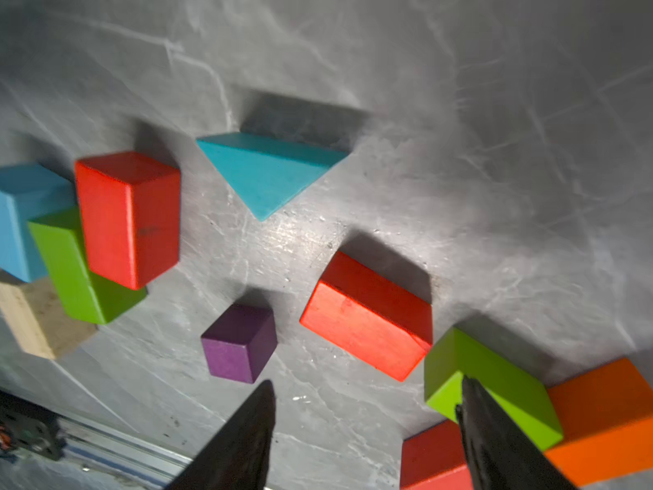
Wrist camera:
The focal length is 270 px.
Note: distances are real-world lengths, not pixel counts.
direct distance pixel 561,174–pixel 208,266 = 0.196 m
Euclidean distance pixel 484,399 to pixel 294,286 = 0.117 m
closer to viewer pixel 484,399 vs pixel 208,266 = pixel 484,399
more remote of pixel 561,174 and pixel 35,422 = pixel 35,422
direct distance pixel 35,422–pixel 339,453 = 0.330 m
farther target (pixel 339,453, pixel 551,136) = pixel 339,453
